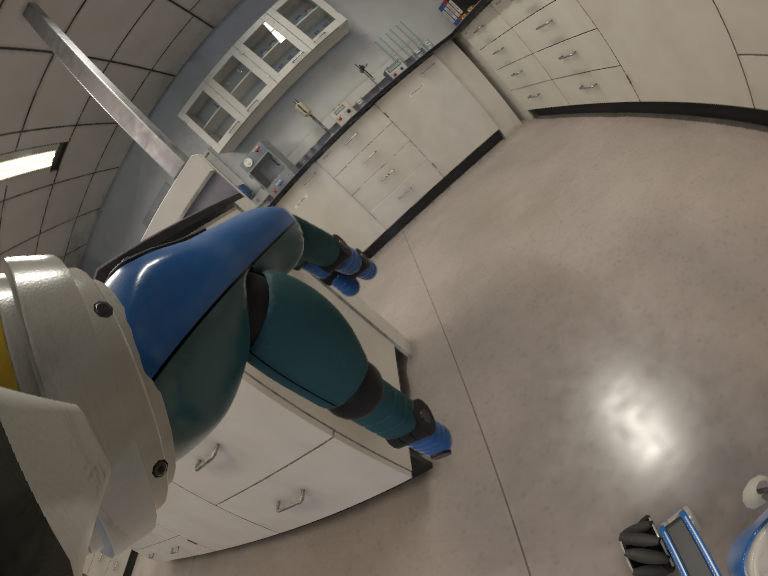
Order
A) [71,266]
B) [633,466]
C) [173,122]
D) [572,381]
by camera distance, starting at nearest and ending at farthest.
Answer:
[633,466], [572,381], [173,122], [71,266]

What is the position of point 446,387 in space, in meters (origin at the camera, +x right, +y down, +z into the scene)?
(0.201, 0.320, 0.994)

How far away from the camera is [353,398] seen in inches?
3.88

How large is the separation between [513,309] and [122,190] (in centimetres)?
400.0

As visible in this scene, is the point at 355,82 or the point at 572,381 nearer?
the point at 572,381

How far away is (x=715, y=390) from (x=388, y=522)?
866 mm

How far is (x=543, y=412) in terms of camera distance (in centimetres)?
67.1

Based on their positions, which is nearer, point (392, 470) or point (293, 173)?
point (392, 470)

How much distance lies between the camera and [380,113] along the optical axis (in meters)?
2.089

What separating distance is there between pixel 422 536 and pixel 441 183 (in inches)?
90.70

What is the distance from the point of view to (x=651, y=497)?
34.6 cm

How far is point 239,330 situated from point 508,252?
4.255 ft

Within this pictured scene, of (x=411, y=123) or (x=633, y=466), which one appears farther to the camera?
(x=411, y=123)

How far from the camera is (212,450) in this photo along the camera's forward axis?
0.629 metres

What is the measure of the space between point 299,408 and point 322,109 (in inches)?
110.06

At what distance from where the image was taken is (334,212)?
239.0cm

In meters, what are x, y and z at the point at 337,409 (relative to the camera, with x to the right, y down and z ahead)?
(-0.015, 0.040, 0.100)

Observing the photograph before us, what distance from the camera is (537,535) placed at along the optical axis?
46.1cm

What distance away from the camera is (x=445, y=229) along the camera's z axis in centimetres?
189.1

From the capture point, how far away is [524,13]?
1.088 metres

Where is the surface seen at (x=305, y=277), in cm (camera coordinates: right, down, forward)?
(-25.4, -3.4, 102.5)

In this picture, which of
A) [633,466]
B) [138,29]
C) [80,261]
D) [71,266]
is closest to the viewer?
[633,466]

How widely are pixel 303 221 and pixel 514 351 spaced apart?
0.876 metres
